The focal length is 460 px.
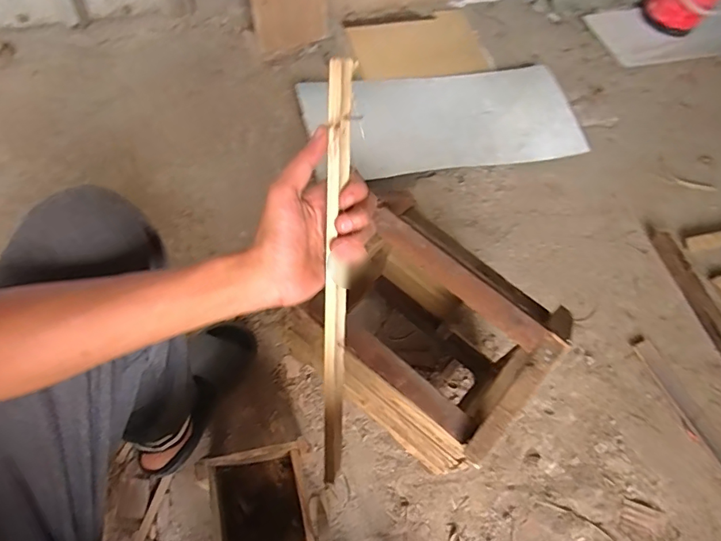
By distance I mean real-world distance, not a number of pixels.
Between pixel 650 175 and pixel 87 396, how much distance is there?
45.09 inches

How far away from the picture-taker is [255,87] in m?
1.097

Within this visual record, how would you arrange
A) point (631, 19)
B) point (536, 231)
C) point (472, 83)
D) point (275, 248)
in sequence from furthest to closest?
point (631, 19) → point (472, 83) → point (536, 231) → point (275, 248)

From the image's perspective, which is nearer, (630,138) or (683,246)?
(683,246)

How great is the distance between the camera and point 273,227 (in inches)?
12.69

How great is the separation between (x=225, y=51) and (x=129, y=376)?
1000mm

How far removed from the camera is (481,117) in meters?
1.052

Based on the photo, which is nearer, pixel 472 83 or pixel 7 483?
pixel 7 483

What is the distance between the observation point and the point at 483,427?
1.607 ft

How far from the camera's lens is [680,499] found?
0.726m

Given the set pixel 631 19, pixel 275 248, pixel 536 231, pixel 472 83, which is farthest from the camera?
pixel 631 19

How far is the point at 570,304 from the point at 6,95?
129.9 centimetres

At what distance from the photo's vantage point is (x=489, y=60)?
4.007 ft

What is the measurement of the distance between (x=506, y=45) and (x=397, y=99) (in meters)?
0.419

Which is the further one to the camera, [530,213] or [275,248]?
[530,213]

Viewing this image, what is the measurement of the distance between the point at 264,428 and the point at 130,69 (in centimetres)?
92.8

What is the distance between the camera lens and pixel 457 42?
123.2cm

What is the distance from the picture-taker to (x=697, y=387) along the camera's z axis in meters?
0.819

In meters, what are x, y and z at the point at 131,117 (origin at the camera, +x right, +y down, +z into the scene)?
(-0.514, -0.344, 1.002)

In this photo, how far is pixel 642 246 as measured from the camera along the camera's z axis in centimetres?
94.6

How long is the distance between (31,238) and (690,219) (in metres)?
1.147

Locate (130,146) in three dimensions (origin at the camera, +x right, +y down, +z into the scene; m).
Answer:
(-0.490, -0.264, 0.952)

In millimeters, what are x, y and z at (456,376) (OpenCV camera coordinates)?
(165, 183, 806)
